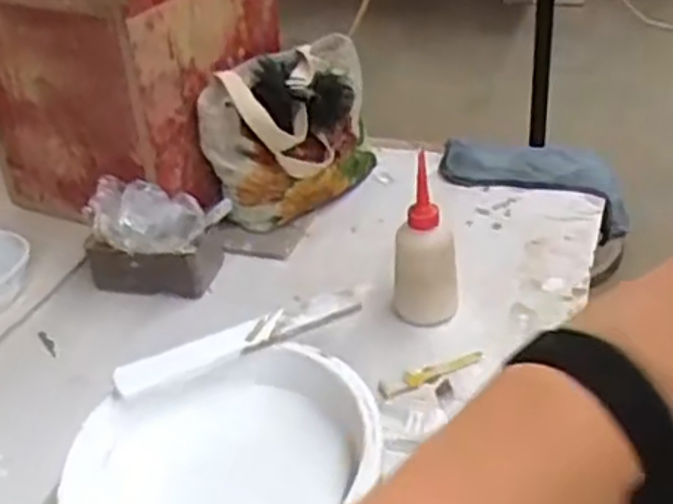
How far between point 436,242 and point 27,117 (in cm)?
49.0

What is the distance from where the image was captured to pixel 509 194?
1.004 m

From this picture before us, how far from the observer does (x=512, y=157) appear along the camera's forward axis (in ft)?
3.502

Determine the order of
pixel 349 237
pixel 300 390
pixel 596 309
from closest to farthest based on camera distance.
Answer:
pixel 596 309, pixel 300 390, pixel 349 237

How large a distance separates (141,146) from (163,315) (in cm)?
17.5

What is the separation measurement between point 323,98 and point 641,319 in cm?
69.4

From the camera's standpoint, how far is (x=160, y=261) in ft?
2.864

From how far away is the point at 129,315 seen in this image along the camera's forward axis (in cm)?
89.1

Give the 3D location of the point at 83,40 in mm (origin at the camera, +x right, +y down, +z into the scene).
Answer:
(-242, -203, 820)

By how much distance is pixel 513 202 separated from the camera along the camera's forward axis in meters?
0.992

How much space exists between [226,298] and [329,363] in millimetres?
248

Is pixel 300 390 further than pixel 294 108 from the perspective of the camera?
No

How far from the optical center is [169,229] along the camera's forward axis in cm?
88.3

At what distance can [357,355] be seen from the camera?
0.793 meters

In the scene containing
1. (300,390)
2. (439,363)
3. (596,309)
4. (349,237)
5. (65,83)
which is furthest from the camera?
(349,237)

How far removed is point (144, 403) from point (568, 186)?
1.933 feet

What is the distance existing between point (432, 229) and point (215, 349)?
0.743 feet

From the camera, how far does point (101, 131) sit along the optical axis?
894mm

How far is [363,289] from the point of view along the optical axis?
91.0cm

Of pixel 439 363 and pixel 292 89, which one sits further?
pixel 292 89

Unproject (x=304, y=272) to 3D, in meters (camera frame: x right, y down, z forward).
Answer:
(-0.034, 0.021, 0.942)

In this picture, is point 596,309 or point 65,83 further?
point 65,83

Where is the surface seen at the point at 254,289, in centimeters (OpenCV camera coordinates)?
(-8.6, 3.9, 91.1)
